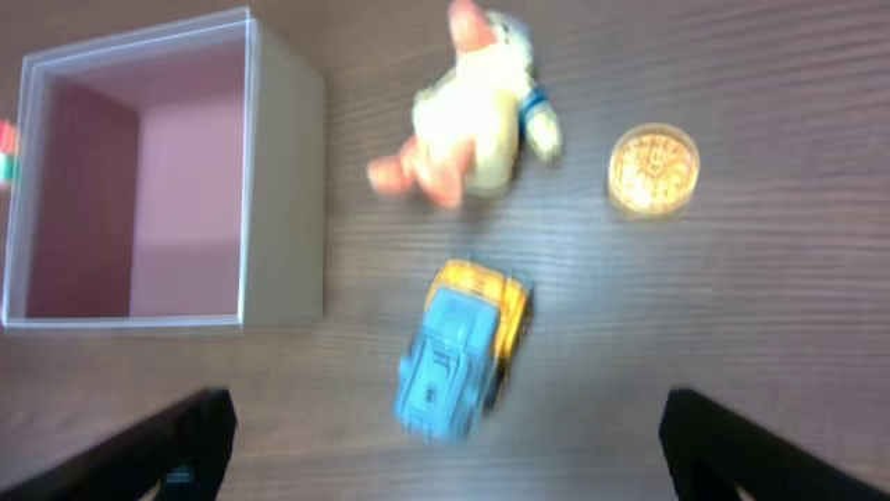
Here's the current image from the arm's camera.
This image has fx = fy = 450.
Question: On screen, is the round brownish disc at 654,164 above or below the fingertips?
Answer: above

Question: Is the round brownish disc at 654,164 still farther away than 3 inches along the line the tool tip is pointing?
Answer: yes

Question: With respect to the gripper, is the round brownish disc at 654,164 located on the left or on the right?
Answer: right

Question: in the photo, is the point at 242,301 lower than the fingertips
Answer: no

